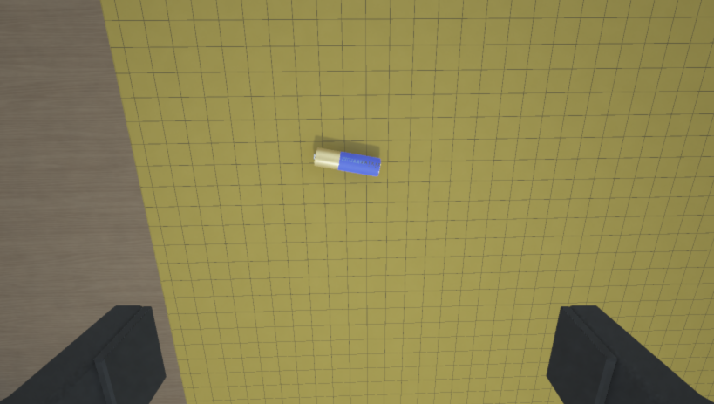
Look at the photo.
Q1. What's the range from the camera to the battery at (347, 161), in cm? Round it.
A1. 28 centimetres.

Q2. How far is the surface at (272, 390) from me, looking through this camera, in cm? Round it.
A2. 37 centimetres.

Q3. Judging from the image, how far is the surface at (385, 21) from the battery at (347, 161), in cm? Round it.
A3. 10 centimetres.

